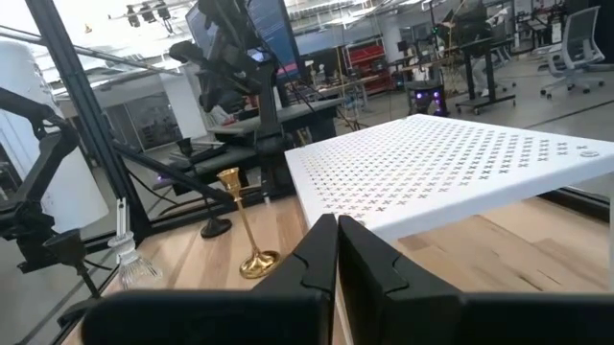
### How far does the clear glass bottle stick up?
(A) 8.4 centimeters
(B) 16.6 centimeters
A

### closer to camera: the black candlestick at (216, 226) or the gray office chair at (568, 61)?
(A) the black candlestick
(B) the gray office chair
A

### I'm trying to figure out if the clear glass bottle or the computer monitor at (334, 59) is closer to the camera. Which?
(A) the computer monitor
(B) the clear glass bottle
B

